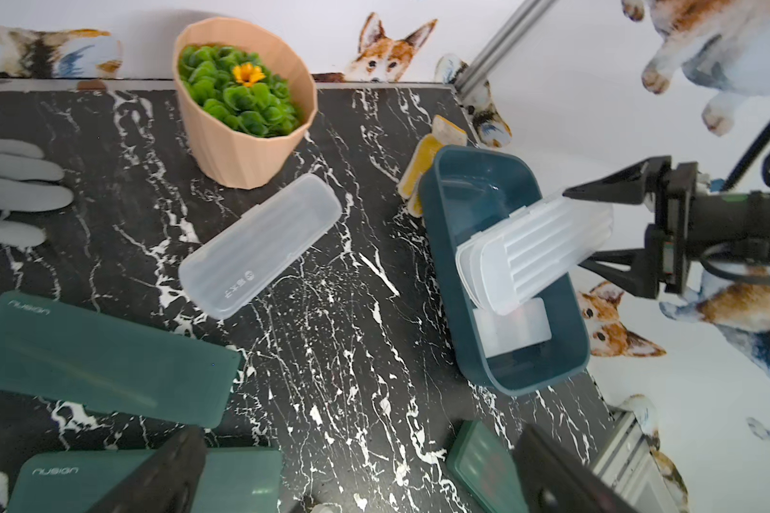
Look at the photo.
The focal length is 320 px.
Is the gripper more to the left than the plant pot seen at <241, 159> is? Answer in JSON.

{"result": false}

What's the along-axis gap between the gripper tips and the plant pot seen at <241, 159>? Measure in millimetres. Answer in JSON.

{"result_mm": 274}

